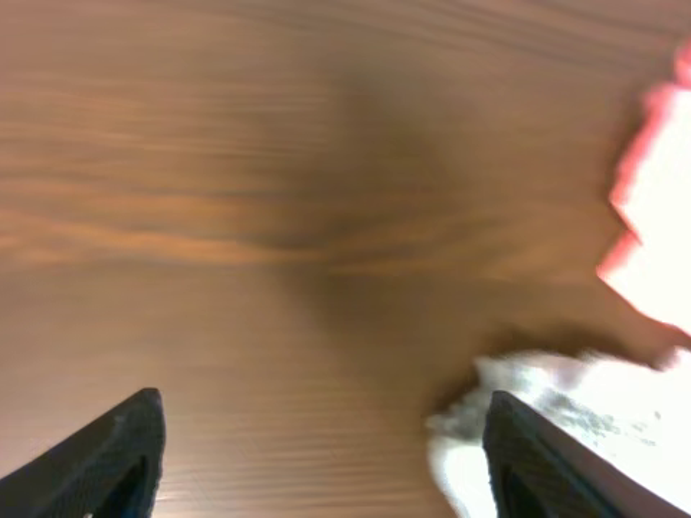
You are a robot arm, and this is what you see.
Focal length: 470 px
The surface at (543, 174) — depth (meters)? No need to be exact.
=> 0.37 meters.
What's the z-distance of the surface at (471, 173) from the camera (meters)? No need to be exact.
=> 0.35 meters.
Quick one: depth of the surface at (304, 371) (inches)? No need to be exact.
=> 11 inches.
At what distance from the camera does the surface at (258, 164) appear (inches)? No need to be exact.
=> 12 inches.
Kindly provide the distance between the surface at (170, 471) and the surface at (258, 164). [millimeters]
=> 196 millimeters.
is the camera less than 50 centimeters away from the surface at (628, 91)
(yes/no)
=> Yes.
